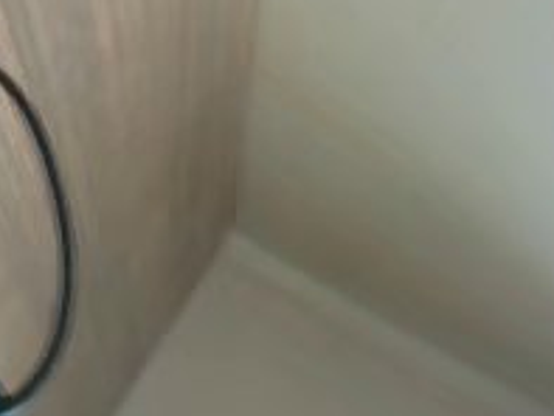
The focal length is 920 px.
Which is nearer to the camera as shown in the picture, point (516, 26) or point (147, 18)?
point (147, 18)

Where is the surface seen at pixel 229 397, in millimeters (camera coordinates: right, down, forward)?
(-56, 211, 1029)

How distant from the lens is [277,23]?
0.696 m

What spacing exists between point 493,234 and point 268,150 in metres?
0.206

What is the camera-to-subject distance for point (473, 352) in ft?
3.386

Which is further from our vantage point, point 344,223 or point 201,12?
point 344,223

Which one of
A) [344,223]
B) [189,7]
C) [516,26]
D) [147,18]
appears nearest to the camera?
[147,18]

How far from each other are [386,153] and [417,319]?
0.304 metres

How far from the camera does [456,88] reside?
671 millimetres

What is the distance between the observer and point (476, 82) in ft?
2.152

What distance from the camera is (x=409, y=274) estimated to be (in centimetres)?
95.5

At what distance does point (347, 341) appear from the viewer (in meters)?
1.072

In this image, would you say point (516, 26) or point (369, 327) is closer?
point (516, 26)

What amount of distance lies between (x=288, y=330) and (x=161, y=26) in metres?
0.608

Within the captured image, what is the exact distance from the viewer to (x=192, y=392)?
3.365 feet

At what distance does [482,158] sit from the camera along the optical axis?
730mm

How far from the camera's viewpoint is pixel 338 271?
1027mm

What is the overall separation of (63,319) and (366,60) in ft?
0.943

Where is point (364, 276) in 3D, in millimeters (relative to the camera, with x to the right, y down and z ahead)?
(86, 73, 1014)

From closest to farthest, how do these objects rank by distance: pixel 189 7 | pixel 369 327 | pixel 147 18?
pixel 147 18 → pixel 189 7 → pixel 369 327

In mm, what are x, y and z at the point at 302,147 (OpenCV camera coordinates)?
(18, -54, 840)

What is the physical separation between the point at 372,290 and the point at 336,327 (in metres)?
0.075

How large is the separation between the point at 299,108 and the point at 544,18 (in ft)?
0.810
